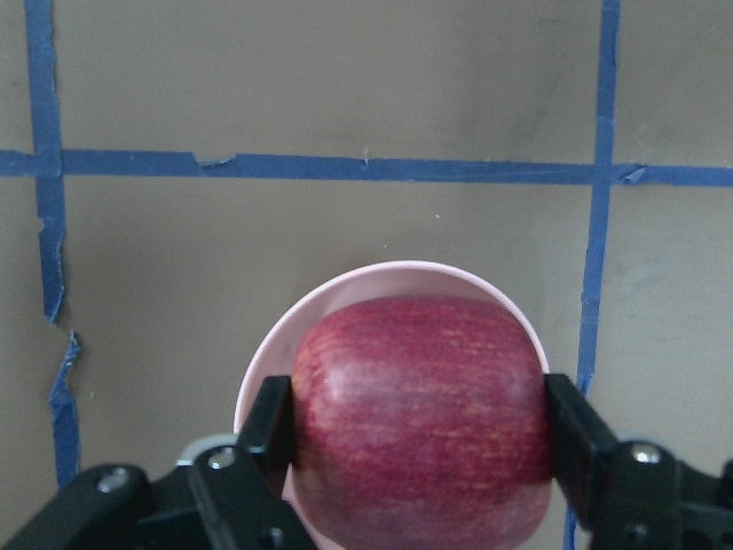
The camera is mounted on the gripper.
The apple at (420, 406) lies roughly 1.1in from the fingertips.
